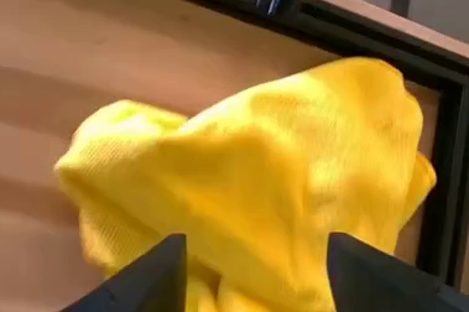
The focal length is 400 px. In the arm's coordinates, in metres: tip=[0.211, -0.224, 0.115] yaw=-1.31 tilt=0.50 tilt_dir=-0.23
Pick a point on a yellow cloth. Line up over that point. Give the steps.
Yellow cloth: pixel (293, 164)
Going straight down, the gripper lands at: (200, 232)
Offset right in the image ~ 0.052 m
Offset up in the image ~ 0.036 m
Image right, in the arm's axes = (cos(yaw), sin(yaw)) = (cos(-1.31), sin(-1.31)) = (0.258, -0.966)
Image up, in the arm's axes = (-sin(yaw), cos(yaw)) = (0.966, 0.258)
Move = offset right * image right + offset up * image up = 0.052 * (0.258, -0.966) + 0.036 * (0.966, 0.258) = (0.048, -0.041) m
New position = tip + move = (0.211, -0.224) + (0.048, -0.041) = (0.259, -0.265) m
Length of the move = sqrt(0.048**2 + (-0.041)**2) = 0.063 m
Lined up before the move (within 0.02 m)? 0.063 >= 0.02, so no
